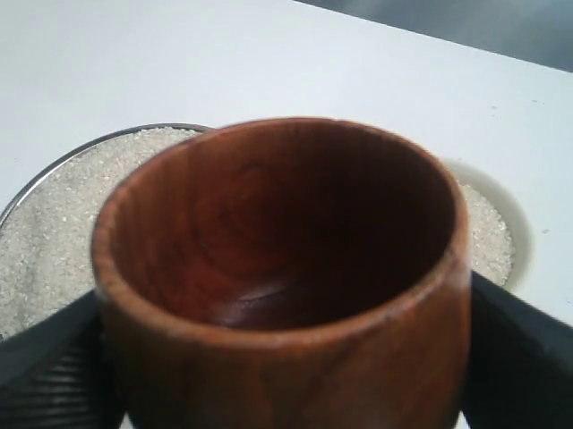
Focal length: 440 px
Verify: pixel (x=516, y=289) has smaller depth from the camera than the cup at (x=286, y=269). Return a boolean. false
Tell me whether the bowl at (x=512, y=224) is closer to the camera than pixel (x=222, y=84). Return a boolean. true
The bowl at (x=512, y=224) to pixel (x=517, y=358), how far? ~25.1 cm
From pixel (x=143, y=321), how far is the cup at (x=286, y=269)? ~6.8 cm
